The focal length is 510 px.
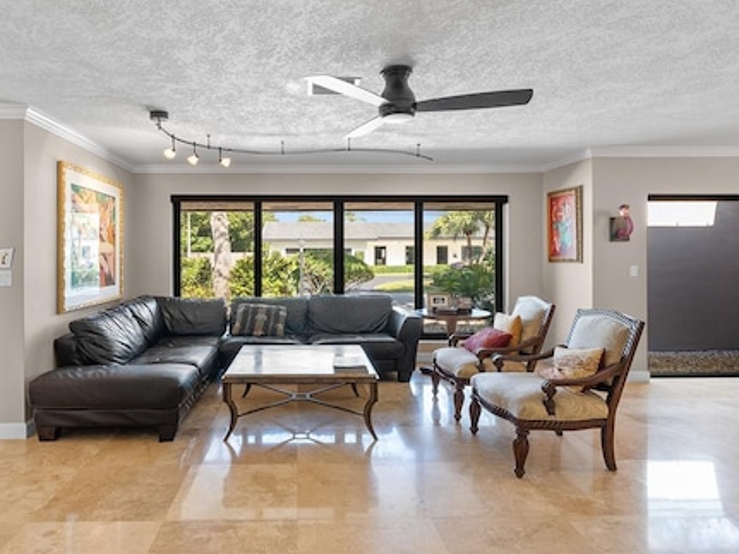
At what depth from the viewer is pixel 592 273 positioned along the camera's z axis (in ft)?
19.6

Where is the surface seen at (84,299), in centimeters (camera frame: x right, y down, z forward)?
(-275, 22, 462)

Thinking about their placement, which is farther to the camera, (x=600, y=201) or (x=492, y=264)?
(x=492, y=264)

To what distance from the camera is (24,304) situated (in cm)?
360

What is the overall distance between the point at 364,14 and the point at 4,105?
289 cm

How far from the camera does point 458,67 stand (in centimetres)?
316

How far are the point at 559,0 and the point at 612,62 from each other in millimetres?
1023

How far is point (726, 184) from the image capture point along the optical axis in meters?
6.20

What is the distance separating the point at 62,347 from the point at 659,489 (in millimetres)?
4308

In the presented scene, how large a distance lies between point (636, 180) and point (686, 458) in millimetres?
3303

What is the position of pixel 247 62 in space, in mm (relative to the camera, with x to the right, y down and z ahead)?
(-728, -1268, 2922)

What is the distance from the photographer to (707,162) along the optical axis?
242 inches

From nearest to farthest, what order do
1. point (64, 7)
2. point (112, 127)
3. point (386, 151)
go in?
point (64, 7) < point (112, 127) < point (386, 151)

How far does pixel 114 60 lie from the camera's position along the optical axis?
110 inches

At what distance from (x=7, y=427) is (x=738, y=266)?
8.39 m

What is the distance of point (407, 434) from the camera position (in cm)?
398

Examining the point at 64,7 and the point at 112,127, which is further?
the point at 112,127

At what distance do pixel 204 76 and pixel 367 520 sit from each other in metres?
2.75

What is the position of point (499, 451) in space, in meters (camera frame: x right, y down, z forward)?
(0.87, 1.21, 3.74)

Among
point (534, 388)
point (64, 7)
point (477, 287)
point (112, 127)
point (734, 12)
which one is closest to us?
point (64, 7)

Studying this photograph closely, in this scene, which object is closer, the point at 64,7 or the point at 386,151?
the point at 64,7

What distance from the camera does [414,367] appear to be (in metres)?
5.80

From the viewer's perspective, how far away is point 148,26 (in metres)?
2.39
